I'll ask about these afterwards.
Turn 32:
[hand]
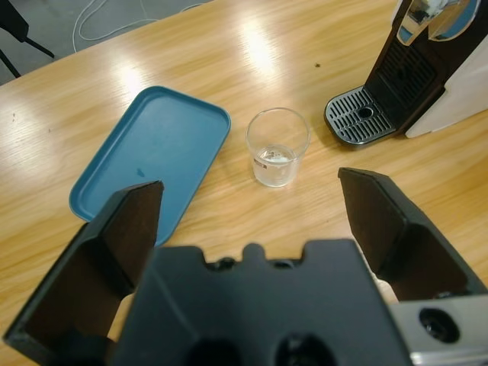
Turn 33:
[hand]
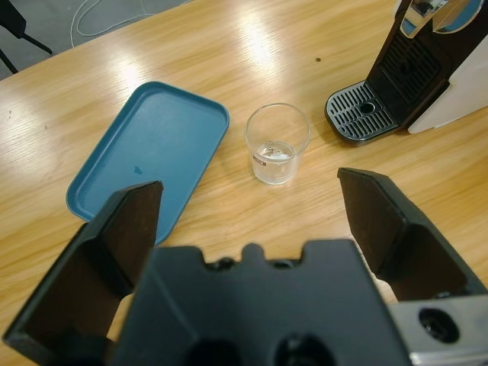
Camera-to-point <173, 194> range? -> approx. 12.6 inches
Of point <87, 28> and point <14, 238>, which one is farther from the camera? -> point <87, 28>
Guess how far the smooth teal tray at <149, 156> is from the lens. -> approx. 13.4 inches
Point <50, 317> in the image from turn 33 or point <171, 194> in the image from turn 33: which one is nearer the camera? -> point <50, 317> in the image from turn 33
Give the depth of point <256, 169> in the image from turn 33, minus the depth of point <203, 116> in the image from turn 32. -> -3.1 inches
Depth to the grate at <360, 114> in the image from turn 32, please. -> approx. 12.7 inches
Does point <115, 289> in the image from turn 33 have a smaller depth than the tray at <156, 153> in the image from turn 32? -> yep
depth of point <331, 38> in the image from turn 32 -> approx. 15.5 inches
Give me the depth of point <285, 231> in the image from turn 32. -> approx. 11.8 inches
